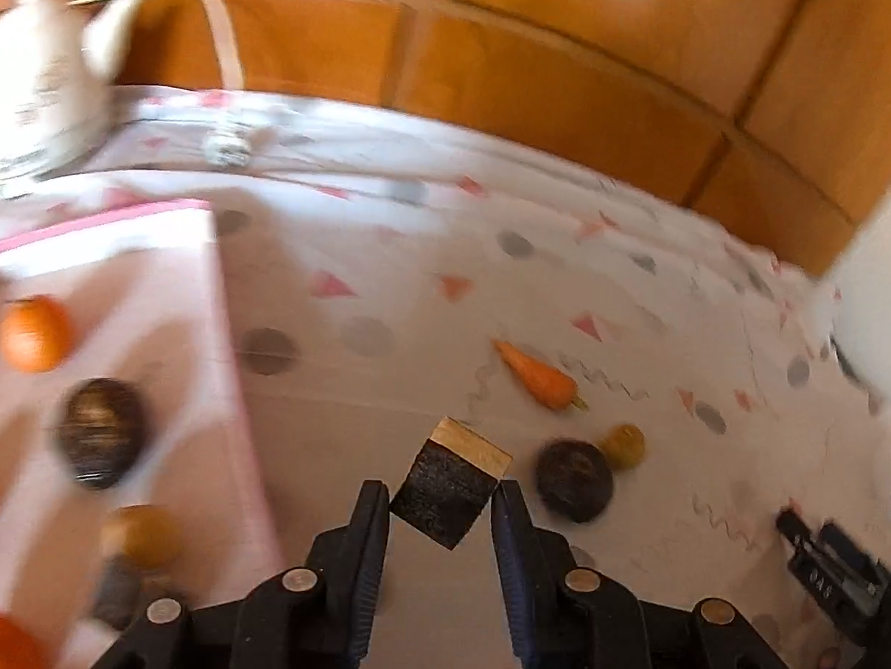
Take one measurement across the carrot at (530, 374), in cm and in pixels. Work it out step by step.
True size ≈ 5.7 cm
Opposite edges: (494, 350), (574, 403)
Size in pixels = √((574 − 494)² + (403 − 350)²) = 96 px
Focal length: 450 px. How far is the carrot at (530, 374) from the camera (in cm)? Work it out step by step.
Depth = focal length × true size / size in pixels = 450 × 5.7 / 96 = 26.7 cm
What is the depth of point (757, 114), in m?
0.38
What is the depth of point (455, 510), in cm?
11.3
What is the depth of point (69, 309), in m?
0.19
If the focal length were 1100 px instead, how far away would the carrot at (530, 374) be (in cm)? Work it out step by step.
Depth = focal length × true size / size in pixels = 1100 × 5.7 / 96 = 65.3 cm
